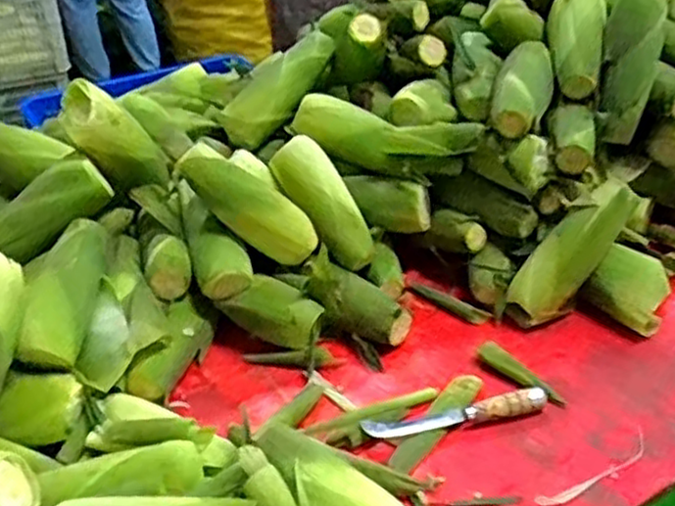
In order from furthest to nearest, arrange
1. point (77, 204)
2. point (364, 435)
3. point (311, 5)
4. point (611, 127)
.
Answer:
1. point (311, 5)
2. point (611, 127)
3. point (77, 204)
4. point (364, 435)

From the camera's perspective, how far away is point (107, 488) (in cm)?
63.4

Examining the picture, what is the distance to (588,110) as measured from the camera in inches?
38.10

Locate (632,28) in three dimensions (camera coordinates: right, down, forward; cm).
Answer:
(42.5, -32.3, 106.6)

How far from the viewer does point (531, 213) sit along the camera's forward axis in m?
0.96

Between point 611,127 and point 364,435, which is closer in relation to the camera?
point 364,435

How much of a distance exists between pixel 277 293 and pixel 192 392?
153 mm

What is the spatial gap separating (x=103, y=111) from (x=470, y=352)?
521 millimetres

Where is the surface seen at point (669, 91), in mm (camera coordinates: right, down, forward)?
(421, -205, 937)

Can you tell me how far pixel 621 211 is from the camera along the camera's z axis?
0.89m

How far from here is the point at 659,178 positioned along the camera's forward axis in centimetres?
102.7

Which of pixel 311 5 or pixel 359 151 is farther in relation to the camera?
pixel 311 5

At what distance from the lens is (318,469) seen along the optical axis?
0.66 meters

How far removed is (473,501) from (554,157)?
0.45 metres

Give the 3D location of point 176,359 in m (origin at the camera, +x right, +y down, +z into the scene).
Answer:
(-0.184, 0.122, 0.840)

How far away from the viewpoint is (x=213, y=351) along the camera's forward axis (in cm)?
91.4

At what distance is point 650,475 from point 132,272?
1.986 feet

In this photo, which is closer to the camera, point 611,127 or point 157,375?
point 157,375

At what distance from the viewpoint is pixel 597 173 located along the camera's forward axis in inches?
38.10

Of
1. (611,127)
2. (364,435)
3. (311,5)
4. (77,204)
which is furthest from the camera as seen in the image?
(311,5)

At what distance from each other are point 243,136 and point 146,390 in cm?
38.3

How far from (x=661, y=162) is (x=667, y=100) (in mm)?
103

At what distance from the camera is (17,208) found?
84.6 centimetres
